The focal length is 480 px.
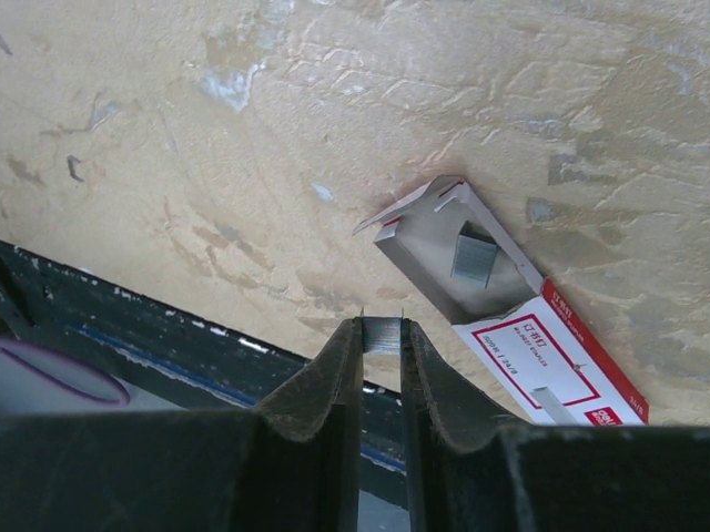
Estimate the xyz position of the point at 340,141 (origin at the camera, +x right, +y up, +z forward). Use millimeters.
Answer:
(-5, 41, 159)

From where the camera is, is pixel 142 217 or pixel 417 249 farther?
pixel 142 217

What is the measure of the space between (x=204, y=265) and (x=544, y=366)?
0.16m

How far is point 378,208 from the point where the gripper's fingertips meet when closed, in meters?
0.05

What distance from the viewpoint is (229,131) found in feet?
0.58

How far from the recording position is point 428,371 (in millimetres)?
99

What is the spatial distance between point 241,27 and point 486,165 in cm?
8.5

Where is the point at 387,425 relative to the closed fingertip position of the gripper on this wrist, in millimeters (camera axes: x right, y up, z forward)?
(10, -57, 109)

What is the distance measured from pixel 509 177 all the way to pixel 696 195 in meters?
0.05

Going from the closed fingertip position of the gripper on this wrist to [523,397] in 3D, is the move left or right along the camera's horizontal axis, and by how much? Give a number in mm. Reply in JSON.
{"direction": "right", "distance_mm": 56}

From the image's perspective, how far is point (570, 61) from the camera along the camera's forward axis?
0.11m

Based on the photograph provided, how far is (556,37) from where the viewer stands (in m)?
0.11

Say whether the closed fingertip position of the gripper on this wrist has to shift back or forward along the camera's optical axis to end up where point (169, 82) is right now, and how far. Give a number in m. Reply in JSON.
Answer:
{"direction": "forward", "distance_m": 0.029}

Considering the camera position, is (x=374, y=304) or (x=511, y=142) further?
(x=374, y=304)

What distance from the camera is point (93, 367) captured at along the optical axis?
0.37m

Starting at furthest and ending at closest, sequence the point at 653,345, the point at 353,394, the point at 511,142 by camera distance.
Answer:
the point at 653,345 → the point at 511,142 → the point at 353,394

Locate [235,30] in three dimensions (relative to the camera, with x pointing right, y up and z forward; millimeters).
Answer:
(-36, 72, 151)

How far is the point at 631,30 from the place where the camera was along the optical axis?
0.10 m

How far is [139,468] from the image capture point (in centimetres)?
3.3

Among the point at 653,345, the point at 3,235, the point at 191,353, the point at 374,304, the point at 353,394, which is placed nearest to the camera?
the point at 353,394

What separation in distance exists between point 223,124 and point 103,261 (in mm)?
156

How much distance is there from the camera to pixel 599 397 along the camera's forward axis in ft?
0.53

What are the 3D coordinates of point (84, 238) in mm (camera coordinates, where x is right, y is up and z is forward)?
(-152, 15, 281)

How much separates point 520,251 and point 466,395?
0.265 feet

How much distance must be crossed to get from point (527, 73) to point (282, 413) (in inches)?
3.94

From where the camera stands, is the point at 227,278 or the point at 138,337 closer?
the point at 227,278

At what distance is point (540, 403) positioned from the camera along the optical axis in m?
0.18
